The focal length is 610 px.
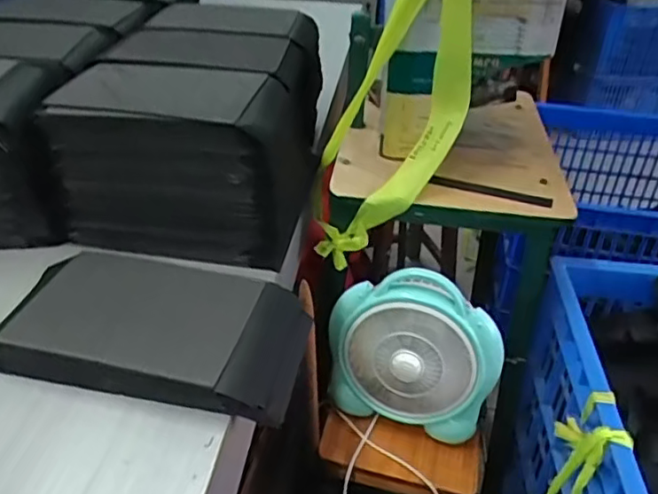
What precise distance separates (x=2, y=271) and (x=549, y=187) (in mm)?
725

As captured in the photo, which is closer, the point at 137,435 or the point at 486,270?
the point at 137,435

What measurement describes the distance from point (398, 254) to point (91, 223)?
1.137 m

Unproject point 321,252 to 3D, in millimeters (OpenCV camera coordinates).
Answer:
(-11, 8, 876)

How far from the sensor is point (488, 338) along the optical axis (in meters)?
0.805

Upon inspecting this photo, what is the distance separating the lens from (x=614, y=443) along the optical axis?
701 mm

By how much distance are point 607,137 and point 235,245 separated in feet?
5.384

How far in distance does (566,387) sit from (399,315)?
291 mm

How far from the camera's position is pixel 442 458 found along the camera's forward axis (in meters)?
0.862

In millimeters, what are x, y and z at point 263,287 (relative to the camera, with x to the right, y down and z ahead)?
(-68, 42, 626)

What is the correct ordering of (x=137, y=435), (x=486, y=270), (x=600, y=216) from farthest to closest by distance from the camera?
(x=486, y=270)
(x=600, y=216)
(x=137, y=435)

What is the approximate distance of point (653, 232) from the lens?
1.311 metres

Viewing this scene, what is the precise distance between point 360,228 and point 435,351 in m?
0.197

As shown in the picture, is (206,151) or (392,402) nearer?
(206,151)

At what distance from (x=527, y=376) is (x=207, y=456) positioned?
0.786 meters

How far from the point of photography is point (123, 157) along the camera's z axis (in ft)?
2.139

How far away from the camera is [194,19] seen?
1.004 meters

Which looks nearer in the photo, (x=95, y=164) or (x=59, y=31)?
(x=95, y=164)

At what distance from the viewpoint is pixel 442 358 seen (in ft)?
2.710

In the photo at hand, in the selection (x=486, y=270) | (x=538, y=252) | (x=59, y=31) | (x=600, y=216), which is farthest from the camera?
(x=486, y=270)

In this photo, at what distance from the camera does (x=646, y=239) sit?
1379mm

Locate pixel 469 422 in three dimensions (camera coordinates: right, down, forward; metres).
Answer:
(0.197, 0.246, 0.857)

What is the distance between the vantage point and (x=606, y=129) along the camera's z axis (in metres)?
1.934
